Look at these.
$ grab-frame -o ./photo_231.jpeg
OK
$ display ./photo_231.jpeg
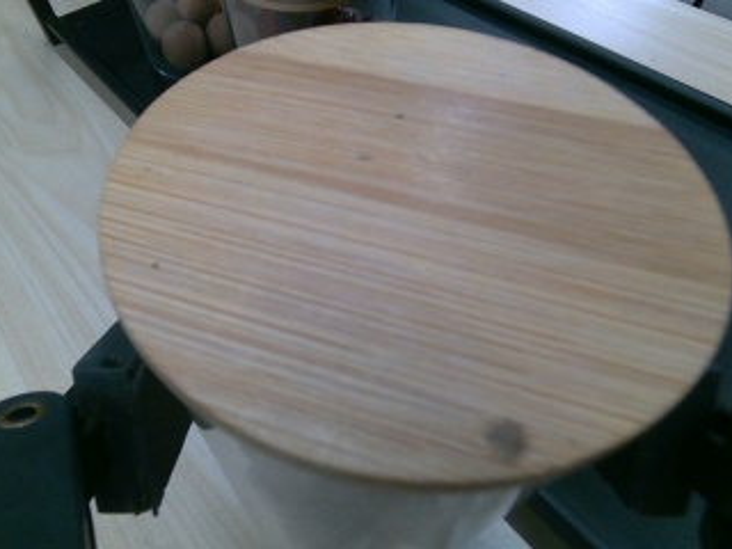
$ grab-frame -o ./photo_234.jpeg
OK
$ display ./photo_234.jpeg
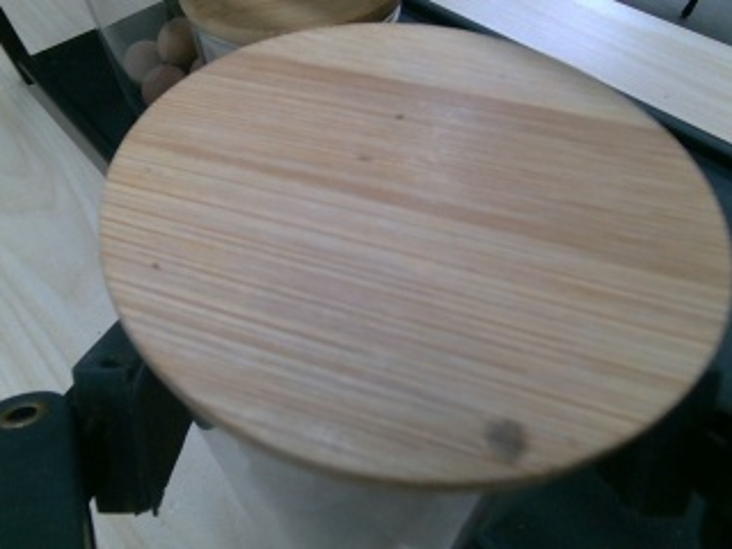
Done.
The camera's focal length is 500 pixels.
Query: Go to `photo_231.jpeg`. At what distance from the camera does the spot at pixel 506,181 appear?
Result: 6.8 cm
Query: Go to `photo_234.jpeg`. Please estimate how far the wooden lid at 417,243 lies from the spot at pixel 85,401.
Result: 5.4 cm
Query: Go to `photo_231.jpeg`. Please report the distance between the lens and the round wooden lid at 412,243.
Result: 6.2 cm
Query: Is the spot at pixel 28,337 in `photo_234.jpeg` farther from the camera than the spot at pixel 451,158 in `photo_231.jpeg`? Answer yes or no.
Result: yes
